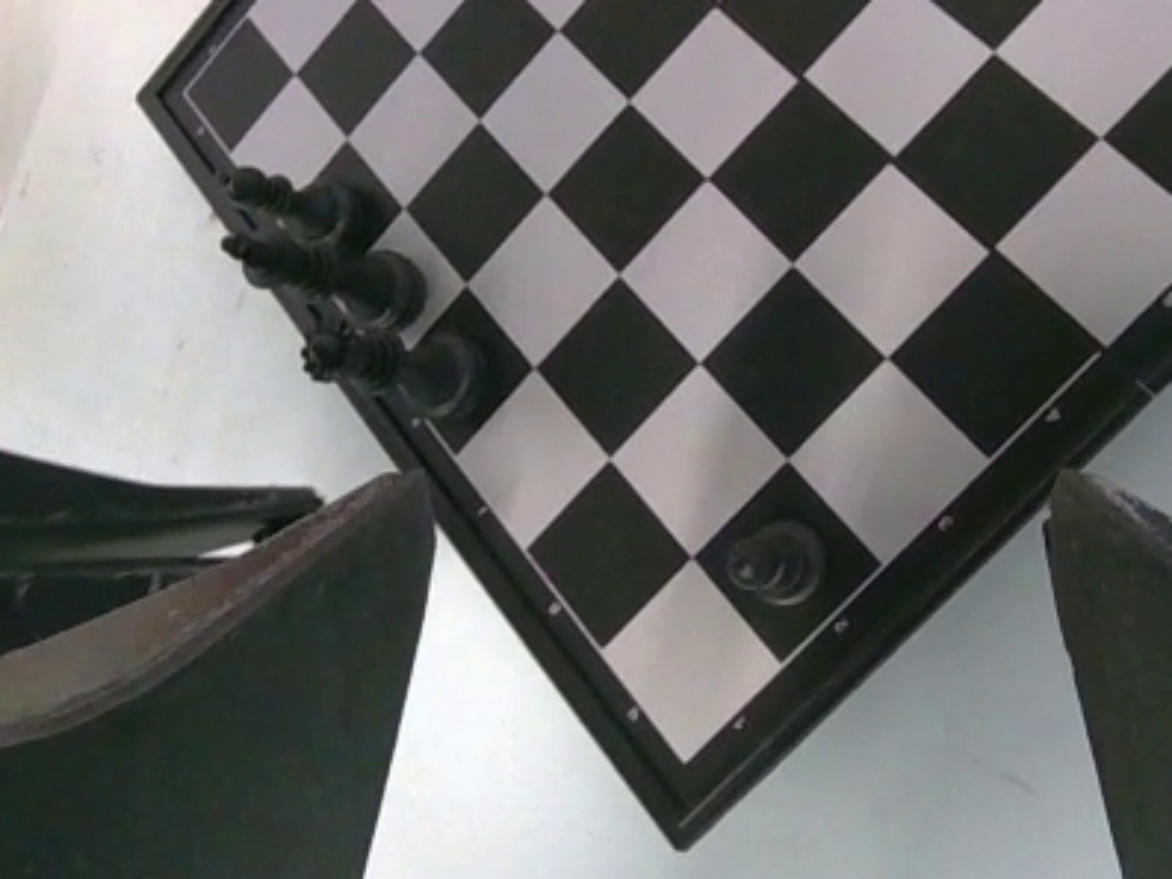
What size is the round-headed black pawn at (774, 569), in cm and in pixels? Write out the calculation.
Actual size: about 1.9 cm
Edges: (774, 523), (774, 603)
Size in pixels = 603 - 523 = 80 px
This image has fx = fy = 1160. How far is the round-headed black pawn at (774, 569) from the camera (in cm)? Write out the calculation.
Depth = focal length * actual size / size in pixels = 1160 * 1.9 / 80 = 27.6 cm
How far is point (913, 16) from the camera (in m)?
0.296
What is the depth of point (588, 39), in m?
0.333
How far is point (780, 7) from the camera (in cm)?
31.1
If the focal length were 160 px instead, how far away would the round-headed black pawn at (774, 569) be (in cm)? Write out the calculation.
Depth = focal length * actual size / size in pixels = 160 * 1.9 / 80 = 3.8 cm
